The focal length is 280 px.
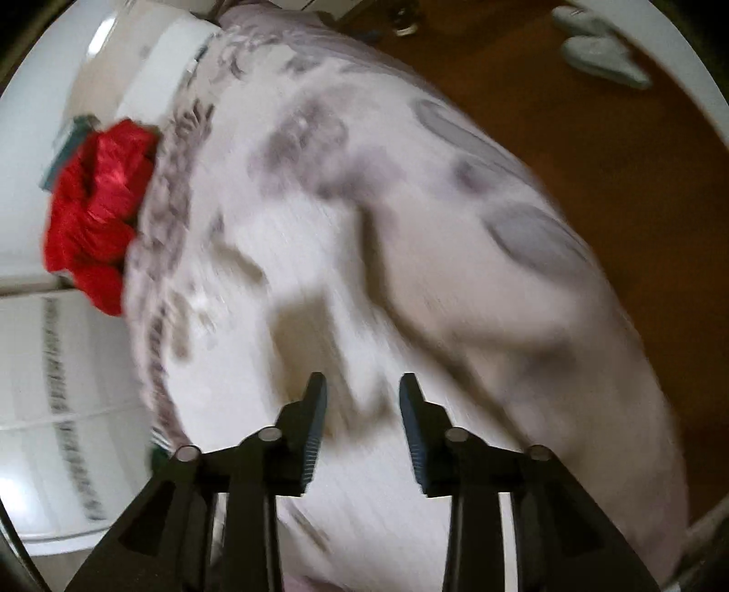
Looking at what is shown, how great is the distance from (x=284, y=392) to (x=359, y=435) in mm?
91

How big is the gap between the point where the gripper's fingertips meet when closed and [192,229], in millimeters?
461

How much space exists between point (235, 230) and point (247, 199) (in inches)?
1.64

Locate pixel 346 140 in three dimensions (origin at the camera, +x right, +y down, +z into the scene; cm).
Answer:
(-1.1, -14.8, 20.7)

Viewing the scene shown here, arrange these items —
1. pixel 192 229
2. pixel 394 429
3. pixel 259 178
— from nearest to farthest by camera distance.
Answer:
pixel 394 429, pixel 259 178, pixel 192 229

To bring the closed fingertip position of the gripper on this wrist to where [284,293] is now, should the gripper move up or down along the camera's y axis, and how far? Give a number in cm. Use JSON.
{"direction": "up", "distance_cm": 5.5}

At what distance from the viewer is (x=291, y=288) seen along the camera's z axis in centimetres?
24.3

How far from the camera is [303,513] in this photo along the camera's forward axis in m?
0.247

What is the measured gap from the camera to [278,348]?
25.6 cm

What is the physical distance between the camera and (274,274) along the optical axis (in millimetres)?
259

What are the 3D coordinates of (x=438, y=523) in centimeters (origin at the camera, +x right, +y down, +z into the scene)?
(5.7, 15.1, 15.7)

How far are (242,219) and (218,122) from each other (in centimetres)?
25.1

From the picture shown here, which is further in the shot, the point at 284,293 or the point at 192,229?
the point at 192,229

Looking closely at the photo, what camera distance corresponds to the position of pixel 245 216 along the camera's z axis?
30.0 centimetres

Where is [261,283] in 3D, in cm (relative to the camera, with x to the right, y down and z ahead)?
(-9.7, -3.1, 27.1)

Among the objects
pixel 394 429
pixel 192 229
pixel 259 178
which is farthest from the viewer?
pixel 192 229

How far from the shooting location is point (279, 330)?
253 mm

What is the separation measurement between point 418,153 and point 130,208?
1.004 metres

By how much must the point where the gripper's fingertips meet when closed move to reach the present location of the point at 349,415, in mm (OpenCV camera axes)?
(-9, 40, 75)

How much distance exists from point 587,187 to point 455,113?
0.343ft

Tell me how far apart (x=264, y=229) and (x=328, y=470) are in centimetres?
24.1

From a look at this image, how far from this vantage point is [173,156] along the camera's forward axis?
507mm

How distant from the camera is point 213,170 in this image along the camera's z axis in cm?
36.7

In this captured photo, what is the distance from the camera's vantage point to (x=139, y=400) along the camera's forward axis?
1353 mm

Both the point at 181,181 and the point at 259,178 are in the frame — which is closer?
the point at 259,178
